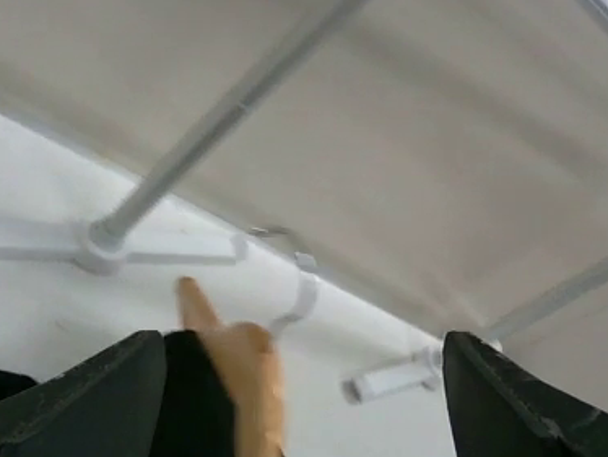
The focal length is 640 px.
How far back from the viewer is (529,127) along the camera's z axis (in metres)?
0.716

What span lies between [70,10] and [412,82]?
1.109 ft

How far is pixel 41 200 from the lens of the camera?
63.4 cm

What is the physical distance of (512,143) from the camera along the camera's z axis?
2.406ft

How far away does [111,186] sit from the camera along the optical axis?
0.705 m

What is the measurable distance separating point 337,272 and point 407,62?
0.332 m

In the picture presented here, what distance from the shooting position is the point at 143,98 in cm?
68.6

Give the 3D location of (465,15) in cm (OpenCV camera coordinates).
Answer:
(15.6, -20.4, 61.9)

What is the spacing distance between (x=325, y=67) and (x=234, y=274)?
0.259m

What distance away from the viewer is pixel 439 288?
0.927m

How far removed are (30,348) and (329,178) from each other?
0.382 metres

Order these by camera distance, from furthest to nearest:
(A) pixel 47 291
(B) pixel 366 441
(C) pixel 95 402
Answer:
1. (B) pixel 366 441
2. (A) pixel 47 291
3. (C) pixel 95 402

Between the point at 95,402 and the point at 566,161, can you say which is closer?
the point at 95,402

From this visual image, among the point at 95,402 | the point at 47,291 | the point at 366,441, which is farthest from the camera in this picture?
the point at 366,441

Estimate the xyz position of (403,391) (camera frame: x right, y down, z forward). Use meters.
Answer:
(0.135, 0.220, 0.841)

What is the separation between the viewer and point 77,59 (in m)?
0.652

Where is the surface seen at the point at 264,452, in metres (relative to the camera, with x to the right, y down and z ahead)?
(-0.019, 0.108, 0.299)

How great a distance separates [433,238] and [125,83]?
42.8 centimetres

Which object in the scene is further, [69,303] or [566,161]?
[566,161]

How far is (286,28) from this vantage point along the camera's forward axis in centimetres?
63.0

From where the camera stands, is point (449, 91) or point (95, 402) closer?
point (95, 402)

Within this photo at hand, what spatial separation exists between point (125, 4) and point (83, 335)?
30.8 centimetres

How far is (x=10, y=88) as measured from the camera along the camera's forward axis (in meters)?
0.674
